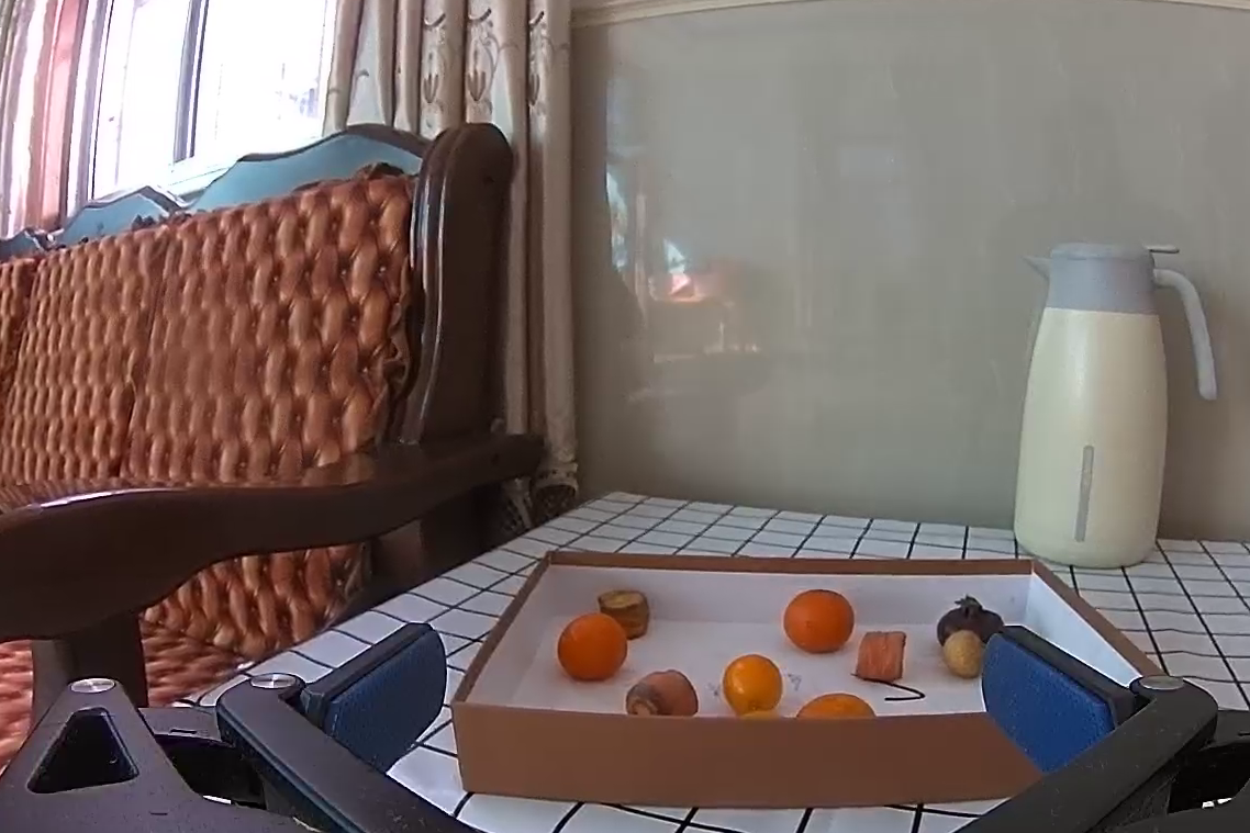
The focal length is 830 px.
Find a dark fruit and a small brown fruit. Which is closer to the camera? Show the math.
Dark fruit: at (970, 615), depth ≈ 49.2 cm
Small brown fruit: at (665, 694), depth ≈ 39.7 cm
Comparison: 39.7 < 49.2
Closer: small brown fruit
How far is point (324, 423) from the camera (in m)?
0.788
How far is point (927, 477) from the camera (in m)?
0.842
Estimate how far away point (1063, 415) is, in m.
0.657
